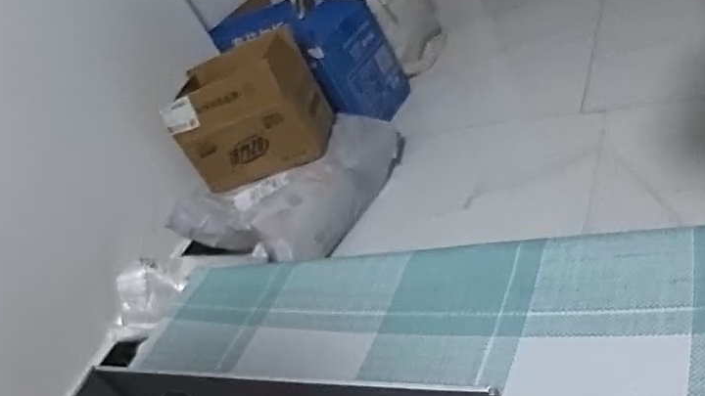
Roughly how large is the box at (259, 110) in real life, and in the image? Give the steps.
Real size ≈ 28.3 cm
Endpoints: (184, 151), (314, 81)
Size in pixels = √((314 - 184)² + (151 - 81)²) = 148 px
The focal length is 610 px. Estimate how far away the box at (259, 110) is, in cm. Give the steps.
Depth = focal length · real size / size in pixels = 610 · 28.3 / 148 = 116.6 cm
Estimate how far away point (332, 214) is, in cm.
107.3
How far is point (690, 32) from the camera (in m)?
1.06
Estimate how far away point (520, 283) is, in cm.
25.4
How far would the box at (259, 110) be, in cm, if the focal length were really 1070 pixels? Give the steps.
Depth = focal length · real size / size in pixels = 1070 · 28.3 / 148 = 204.6 cm
